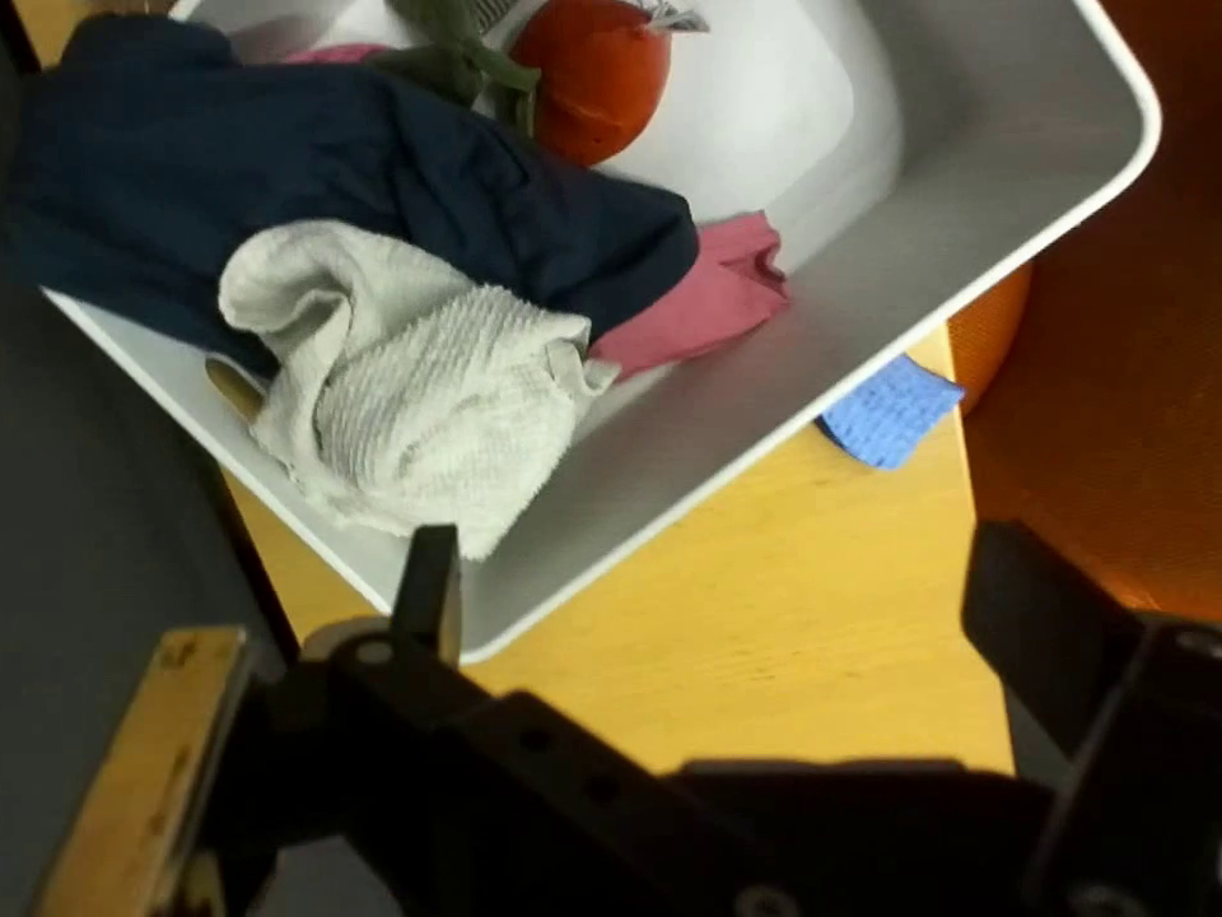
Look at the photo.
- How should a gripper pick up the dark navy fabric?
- Pinch a raised fold of the fabric and lift slowly so that nothing else gets dragged along.
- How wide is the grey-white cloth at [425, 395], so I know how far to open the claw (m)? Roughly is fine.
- 0.17 meters
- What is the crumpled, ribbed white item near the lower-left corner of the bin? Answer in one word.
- cloth
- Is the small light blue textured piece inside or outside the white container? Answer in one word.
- outside
